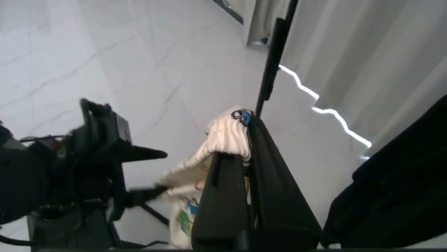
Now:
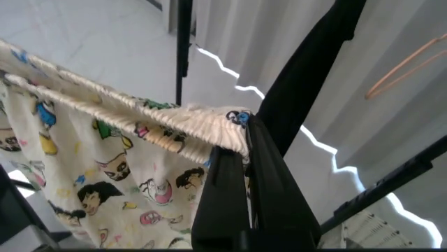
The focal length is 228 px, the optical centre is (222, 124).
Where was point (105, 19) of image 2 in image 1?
[189, 32]
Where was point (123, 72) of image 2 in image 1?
[200, 84]
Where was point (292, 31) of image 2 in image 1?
[396, 53]
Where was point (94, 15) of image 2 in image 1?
[180, 27]
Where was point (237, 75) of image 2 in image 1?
[317, 96]
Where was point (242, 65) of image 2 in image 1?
[323, 86]
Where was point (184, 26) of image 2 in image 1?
[276, 49]
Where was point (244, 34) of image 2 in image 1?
[331, 53]
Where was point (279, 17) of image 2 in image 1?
[379, 37]
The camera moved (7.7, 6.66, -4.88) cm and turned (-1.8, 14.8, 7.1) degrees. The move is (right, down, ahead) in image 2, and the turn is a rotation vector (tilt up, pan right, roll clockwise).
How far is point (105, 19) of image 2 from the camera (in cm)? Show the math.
Same point in image 1: (189, 32)
Lens distortion: small
Corrected for the turn = (189, 32) rotated by (1.8, -14.8, -7.1) degrees = (111, 25)
Shift in x = 111 − 105 = 6 px, too small to triangulate
Estimated depth ≈ 180.9 cm
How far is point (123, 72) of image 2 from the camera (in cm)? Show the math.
Same point in image 1: (200, 84)
Lens distortion: small
Corrected for the turn = (200, 84) rotated by (1.8, -14.8, -7.1) degrees = (132, 81)
Shift in x = 132 − 123 = 9 px, too small to triangulate
Estimated depth ≈ 147.5 cm
